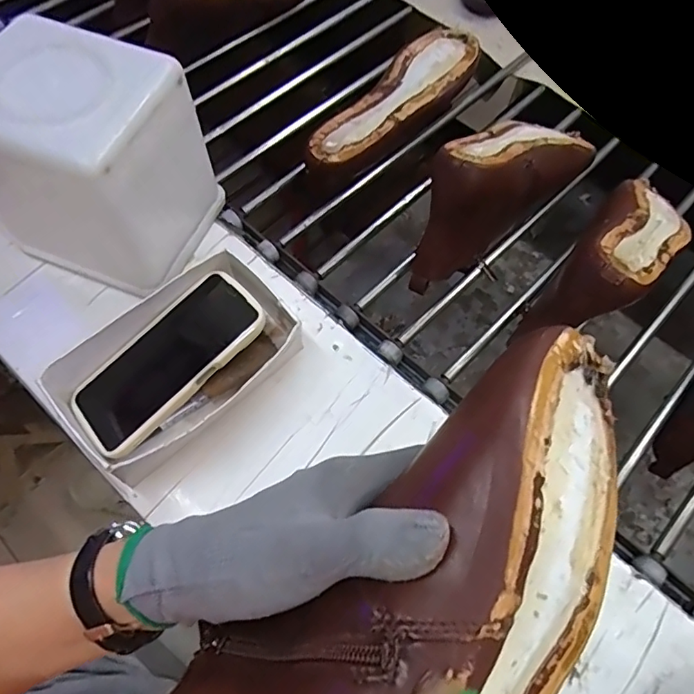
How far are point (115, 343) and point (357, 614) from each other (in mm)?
336

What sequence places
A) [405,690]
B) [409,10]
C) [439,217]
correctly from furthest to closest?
[409,10] → [439,217] → [405,690]

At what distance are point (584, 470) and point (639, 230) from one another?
0.36 meters

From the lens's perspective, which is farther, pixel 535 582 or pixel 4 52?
pixel 4 52

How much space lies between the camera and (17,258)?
0.51 m

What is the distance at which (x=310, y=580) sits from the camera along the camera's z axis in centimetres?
19.1

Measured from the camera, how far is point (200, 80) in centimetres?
68.2

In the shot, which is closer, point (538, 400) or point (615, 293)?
point (538, 400)

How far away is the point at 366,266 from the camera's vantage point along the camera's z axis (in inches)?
29.98

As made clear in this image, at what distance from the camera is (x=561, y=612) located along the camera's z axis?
194mm

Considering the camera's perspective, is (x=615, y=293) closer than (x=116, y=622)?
No

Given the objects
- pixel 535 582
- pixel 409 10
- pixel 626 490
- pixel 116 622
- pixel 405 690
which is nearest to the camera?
pixel 405 690

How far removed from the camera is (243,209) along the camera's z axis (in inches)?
23.70

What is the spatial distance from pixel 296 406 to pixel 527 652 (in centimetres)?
29.9

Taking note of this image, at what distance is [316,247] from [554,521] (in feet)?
1.79

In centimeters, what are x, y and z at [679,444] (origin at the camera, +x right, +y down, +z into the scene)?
(32.6, 9.5, 51.6)

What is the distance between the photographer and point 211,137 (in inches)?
25.68

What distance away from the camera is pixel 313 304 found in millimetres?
501

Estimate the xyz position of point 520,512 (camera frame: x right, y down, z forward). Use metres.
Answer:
(0.061, 0.058, 0.185)

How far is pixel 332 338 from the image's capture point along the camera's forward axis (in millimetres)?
485

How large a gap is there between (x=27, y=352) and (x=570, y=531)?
1.534 ft

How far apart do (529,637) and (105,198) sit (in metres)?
0.39

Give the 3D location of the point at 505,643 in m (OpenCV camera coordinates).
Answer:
(0.054, 0.100, 0.178)
